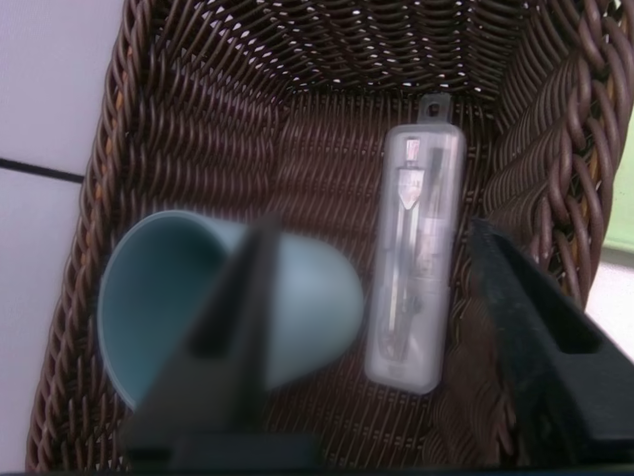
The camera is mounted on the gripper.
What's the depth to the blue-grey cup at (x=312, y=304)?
17.4 cm
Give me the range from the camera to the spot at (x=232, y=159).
24.4 cm
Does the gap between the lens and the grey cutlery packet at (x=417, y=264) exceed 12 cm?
yes
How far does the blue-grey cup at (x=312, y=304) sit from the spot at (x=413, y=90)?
12.9 cm
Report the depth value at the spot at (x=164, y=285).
17.2 cm
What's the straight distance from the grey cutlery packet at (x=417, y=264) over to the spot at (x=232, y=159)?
11.8 cm
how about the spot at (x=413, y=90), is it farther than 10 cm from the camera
yes
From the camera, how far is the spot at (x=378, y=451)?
22.4 cm
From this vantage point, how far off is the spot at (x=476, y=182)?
21.1 cm
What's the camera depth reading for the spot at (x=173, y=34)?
19.7 cm
